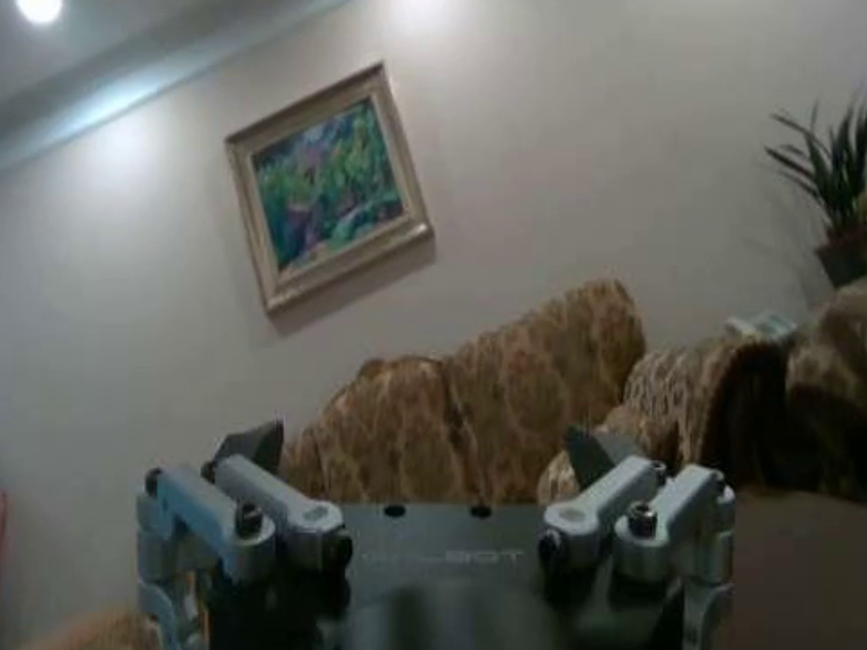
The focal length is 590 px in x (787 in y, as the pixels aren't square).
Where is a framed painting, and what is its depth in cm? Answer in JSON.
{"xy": [326, 177], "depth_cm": 277.4}
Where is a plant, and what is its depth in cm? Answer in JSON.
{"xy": [831, 165], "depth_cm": 239.8}
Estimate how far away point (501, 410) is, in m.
2.224
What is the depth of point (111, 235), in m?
2.783
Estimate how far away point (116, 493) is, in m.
2.595
